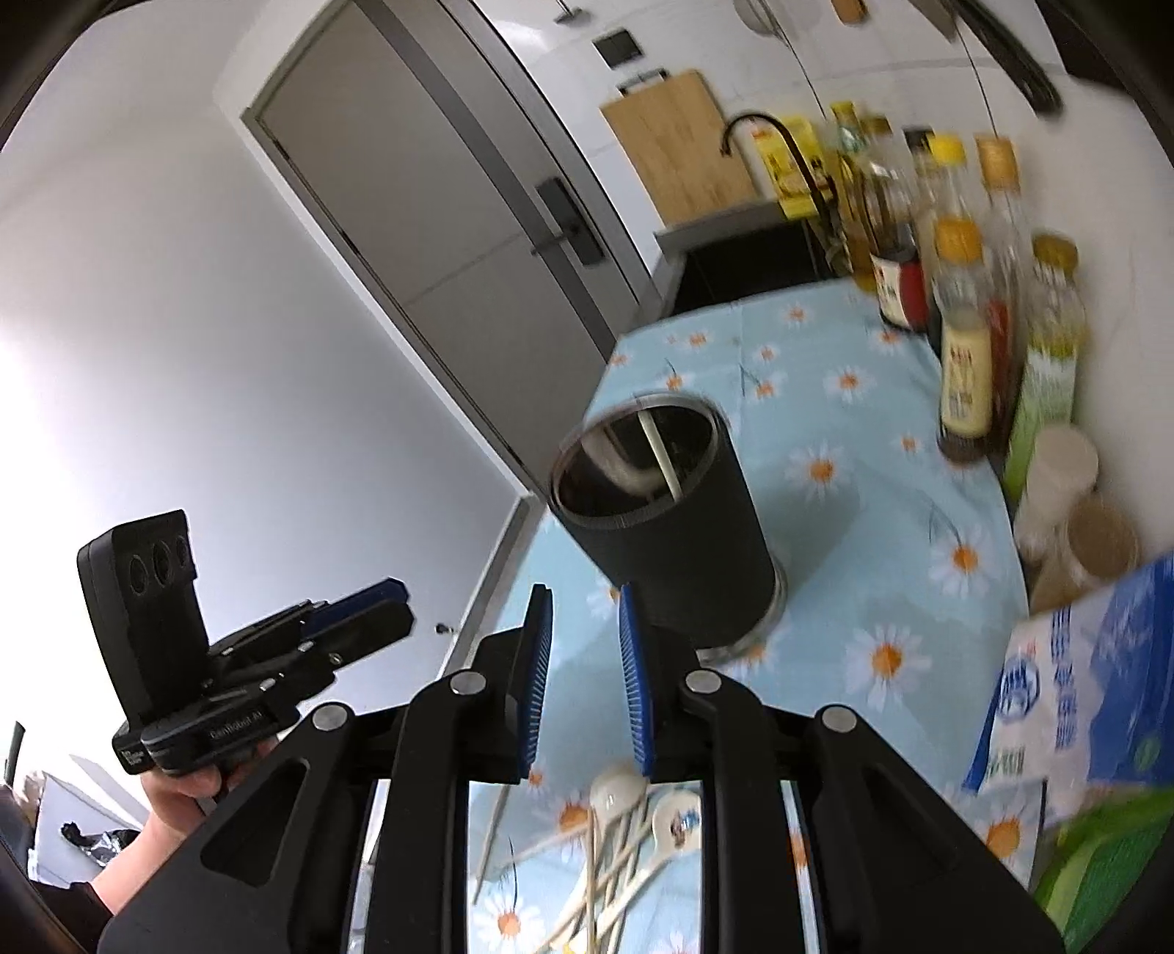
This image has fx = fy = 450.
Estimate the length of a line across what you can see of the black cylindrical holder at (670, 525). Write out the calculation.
Real span ≈ 9.5 cm
Edges: (593, 561), (751, 501)
Apparent span = sqrt((751 - 593)^2 + (561 - 501)^2) = 169 px
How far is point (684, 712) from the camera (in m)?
0.076
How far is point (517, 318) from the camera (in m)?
1.378
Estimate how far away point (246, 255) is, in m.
1.025
